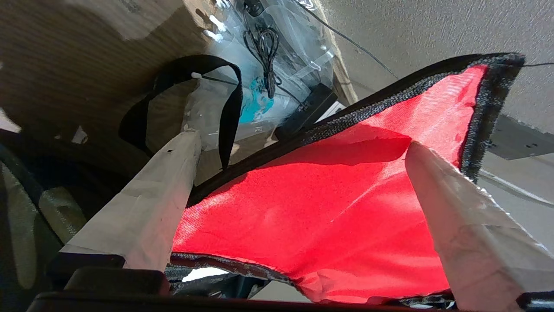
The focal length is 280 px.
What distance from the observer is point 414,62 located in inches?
14.20

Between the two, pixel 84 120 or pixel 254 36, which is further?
pixel 254 36

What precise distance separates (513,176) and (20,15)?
2.402 feet

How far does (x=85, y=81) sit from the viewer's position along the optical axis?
9.86 inches

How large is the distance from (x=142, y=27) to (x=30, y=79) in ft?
0.333

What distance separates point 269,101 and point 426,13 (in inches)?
10.39

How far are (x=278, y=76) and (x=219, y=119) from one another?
0.431 feet

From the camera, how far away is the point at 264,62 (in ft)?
1.269

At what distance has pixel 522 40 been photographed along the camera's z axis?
0.225m

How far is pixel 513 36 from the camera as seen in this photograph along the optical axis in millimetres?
226

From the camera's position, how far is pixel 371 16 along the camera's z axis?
31.9 centimetres

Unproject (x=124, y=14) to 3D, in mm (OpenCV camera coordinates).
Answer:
(-135, -128, 247)

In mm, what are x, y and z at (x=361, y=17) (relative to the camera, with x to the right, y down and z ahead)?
(100, -169, 334)

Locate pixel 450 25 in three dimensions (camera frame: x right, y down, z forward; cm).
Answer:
(15.9, -12.3, 25.6)

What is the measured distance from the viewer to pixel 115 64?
264mm

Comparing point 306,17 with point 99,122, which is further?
point 306,17

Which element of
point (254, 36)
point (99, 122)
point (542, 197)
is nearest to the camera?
point (99, 122)

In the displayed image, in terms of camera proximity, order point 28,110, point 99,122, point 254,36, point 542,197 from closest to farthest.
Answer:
point 28,110 < point 99,122 < point 254,36 < point 542,197

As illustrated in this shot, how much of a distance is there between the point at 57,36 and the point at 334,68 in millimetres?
425

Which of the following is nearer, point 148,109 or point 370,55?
point 148,109

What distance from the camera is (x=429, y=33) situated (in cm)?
28.6

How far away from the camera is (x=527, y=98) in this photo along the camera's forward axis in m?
0.292

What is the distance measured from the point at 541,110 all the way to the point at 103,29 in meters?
0.439
